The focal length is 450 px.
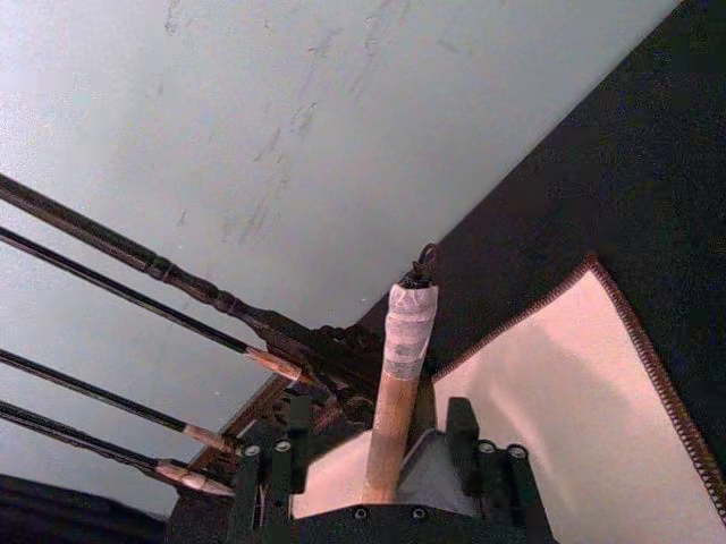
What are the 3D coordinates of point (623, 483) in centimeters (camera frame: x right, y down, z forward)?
(10.7, 8.6, 18.1)

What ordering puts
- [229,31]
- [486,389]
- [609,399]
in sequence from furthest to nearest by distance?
[229,31] → [486,389] → [609,399]

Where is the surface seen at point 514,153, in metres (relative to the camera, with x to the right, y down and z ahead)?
(0.129, -0.100, 0.374)

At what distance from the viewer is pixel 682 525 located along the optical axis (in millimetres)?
157

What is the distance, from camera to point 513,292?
0.299 meters

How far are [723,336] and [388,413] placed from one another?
140 millimetres

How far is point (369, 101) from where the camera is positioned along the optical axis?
1.161 feet

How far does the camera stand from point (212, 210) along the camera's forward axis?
17.04 inches

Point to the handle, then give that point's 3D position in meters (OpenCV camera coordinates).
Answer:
[397,375], at (0.012, 0.032, 0.139)

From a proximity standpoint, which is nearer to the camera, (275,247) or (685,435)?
(685,435)

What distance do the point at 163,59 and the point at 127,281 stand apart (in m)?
0.264

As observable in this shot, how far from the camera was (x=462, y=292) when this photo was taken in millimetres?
353

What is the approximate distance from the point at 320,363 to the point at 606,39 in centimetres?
29.9

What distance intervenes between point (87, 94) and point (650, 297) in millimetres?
425

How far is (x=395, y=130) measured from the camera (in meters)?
0.369

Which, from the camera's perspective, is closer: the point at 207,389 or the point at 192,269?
the point at 192,269

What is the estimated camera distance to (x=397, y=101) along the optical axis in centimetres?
35.2

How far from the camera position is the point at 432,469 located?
0.209 meters
